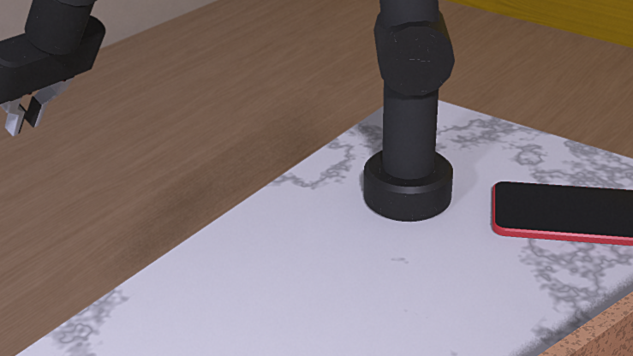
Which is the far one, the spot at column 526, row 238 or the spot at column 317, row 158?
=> The spot at column 317, row 158
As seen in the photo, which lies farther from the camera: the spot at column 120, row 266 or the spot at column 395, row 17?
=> The spot at column 120, row 266
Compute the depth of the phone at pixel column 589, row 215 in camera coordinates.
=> 74.4 cm
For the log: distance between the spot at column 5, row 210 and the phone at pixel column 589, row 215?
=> 206.6 cm
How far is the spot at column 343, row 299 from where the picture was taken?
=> 67.3 cm
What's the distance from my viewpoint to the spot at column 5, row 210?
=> 249.5 cm
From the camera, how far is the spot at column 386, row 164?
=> 75.4 cm
